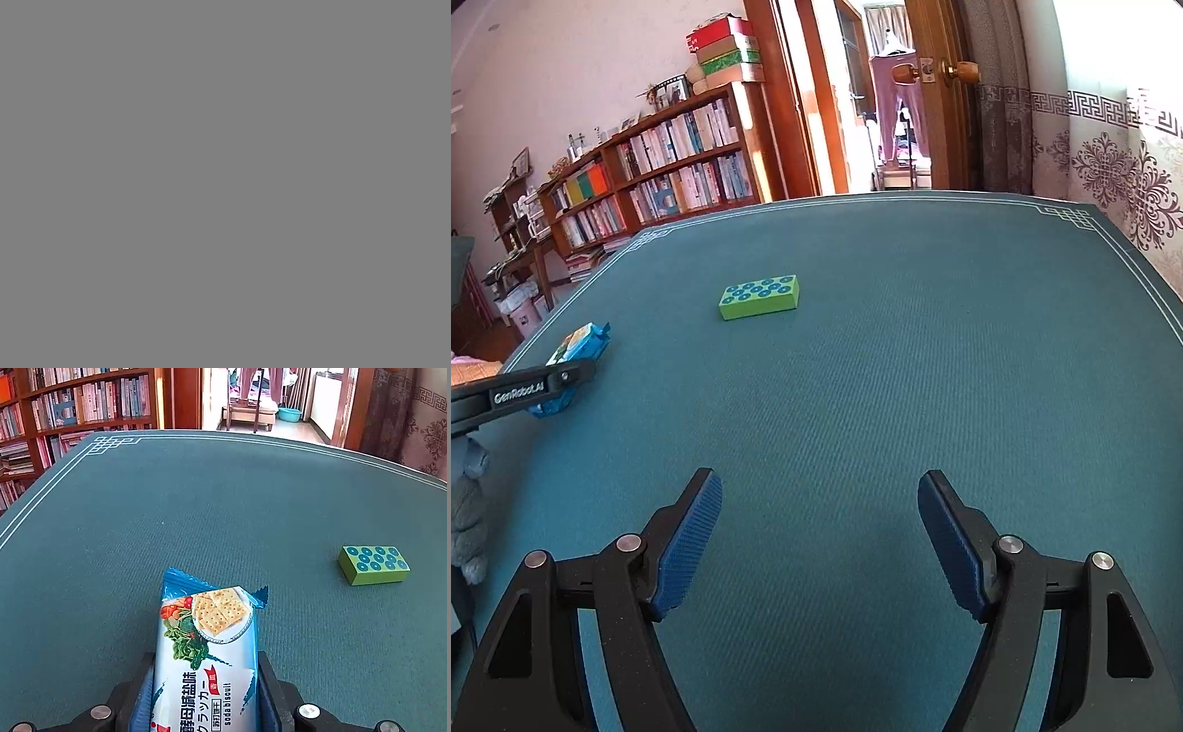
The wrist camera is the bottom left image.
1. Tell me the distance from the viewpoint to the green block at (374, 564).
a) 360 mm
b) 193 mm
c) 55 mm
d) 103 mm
b
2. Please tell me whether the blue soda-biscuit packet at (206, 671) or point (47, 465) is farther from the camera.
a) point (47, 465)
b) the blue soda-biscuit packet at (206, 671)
a
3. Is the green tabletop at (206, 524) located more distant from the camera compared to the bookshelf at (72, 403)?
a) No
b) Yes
a
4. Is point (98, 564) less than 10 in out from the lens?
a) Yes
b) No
a
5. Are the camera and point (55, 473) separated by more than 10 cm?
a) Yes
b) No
a
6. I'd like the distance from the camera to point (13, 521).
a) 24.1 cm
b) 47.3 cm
a
